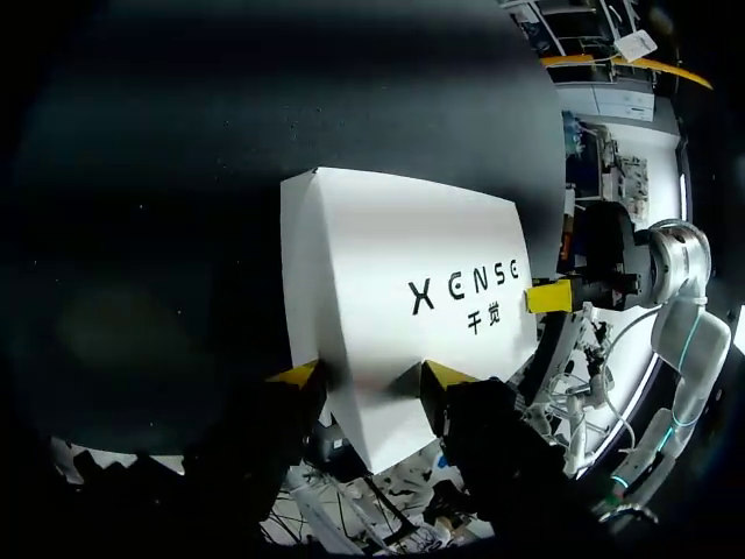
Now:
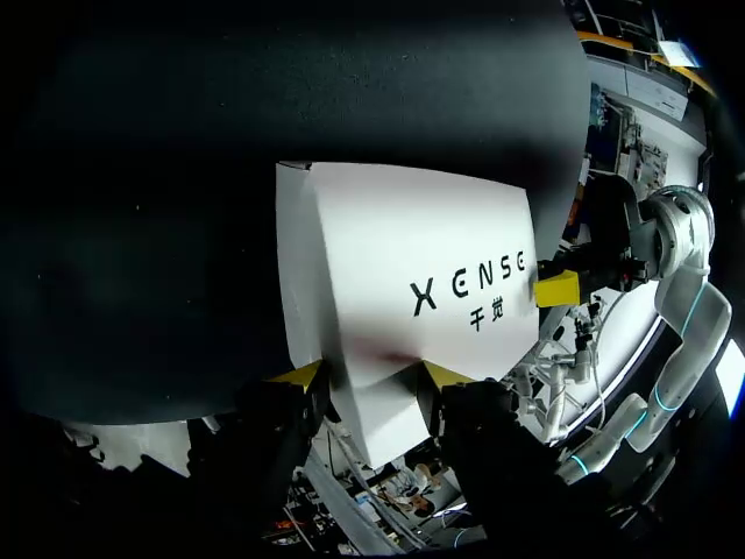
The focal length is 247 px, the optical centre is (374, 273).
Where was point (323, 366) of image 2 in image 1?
[319, 365]
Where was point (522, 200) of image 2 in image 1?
[512, 212]
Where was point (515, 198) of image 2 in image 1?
[504, 210]
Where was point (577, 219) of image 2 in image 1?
[571, 252]
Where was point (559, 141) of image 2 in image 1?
[539, 165]
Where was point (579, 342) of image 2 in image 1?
[591, 369]
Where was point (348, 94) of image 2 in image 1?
[338, 122]
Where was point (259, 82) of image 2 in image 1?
[260, 107]
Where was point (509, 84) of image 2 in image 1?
[482, 111]
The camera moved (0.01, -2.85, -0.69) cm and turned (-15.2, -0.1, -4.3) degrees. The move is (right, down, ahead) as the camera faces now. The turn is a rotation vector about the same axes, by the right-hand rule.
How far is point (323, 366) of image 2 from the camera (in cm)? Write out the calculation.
Same point in image 1: (319, 365)
Lens distortion: small
Corrected for the turn = (319, 365) rotated by (15.2, 0.1, 4.3) degrees = (319, 292)
Disparity in y = 292 - 366 = -74 px
Pixels from centre = 292 - 273 = 19 px
Depth = (focal length × move down - pixels from centre × move ahead) / disparity = (247 × (-2.85) - 19 × (-0.69)) / (-74) = (-703.95 - (-13.11)) / (-74) = -690.84 / (-74) = 9.3 cm
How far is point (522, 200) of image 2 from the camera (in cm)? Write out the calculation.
Same point in image 1: (512, 212)
Lens distortion: too large to triangulate
Depth by eye ≈ 16.4 cm
